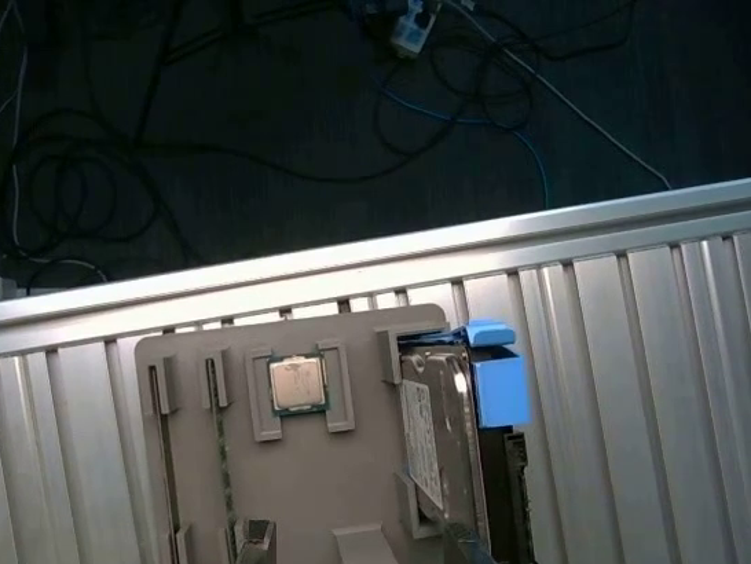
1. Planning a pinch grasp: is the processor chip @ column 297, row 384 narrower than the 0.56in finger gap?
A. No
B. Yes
A. No
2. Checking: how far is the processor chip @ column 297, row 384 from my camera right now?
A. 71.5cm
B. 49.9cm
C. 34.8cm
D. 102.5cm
C. 34.8cm
